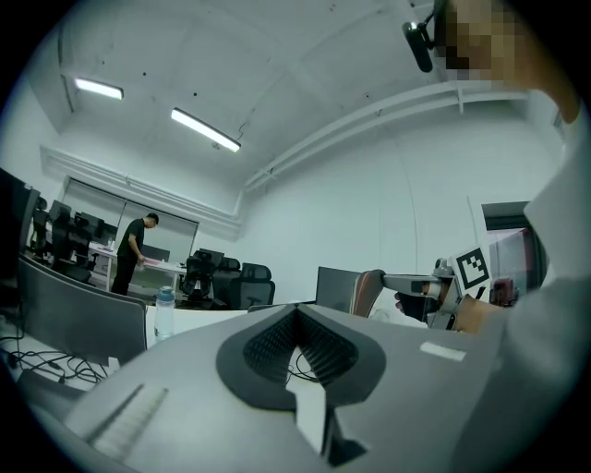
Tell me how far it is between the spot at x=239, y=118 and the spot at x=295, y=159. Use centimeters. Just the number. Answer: 127
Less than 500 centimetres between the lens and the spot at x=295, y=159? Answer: Yes
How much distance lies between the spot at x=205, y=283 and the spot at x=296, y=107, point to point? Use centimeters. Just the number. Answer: 332
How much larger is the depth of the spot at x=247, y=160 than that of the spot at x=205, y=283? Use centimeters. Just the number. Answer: 65
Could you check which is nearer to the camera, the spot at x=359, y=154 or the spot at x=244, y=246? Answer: spot at x=359, y=154
